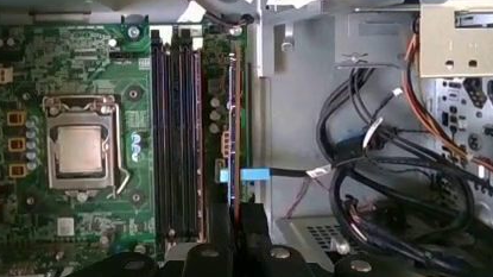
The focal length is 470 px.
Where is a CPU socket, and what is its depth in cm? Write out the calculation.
Position in the image: (82, 121)
Edge pixels: (80, 95), (80, 189)
Size in pixels = 189 - 95 = 94 px
True size ≈ 6.6 cm
Depth = focal length × true size / size in pixels = 470 × 6.6 / 94 = 33.0 cm
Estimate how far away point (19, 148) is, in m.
0.32
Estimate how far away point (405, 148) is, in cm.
33.0
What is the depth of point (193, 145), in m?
0.33
